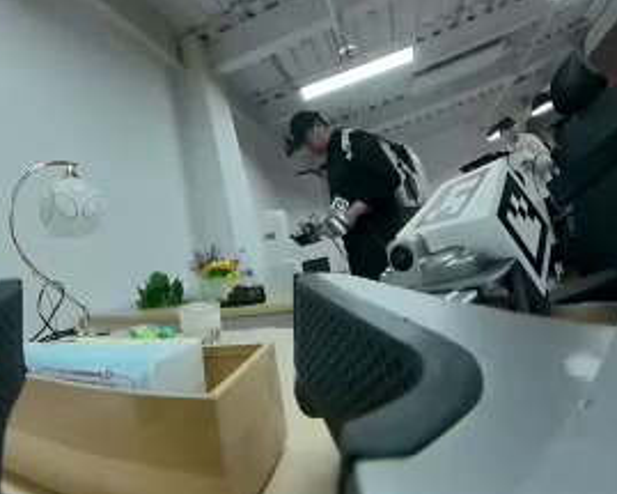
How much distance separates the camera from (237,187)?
2.752 meters

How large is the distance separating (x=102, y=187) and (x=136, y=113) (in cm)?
70.7

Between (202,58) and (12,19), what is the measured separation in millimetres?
1888

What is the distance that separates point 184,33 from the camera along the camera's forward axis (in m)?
2.690

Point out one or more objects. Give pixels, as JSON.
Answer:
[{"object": "box", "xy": [147, 453]}]

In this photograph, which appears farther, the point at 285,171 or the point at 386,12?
the point at 285,171

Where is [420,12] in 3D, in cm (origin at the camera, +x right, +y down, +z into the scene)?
(145.7, -240.3, 351.0)

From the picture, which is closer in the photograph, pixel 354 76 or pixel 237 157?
pixel 237 157

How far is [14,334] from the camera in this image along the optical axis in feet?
0.239

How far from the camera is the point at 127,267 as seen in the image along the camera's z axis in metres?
1.724

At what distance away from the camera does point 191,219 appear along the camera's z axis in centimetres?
250.9

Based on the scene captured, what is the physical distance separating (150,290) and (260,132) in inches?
129.38

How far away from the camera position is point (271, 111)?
179.85 inches

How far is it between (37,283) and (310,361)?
1507mm

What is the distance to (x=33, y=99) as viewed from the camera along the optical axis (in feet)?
3.775

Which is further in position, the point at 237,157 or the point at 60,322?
the point at 237,157

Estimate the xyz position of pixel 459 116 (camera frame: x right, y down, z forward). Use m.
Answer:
(2.379, -1.771, 5.300)

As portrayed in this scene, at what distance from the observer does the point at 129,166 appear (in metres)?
1.857
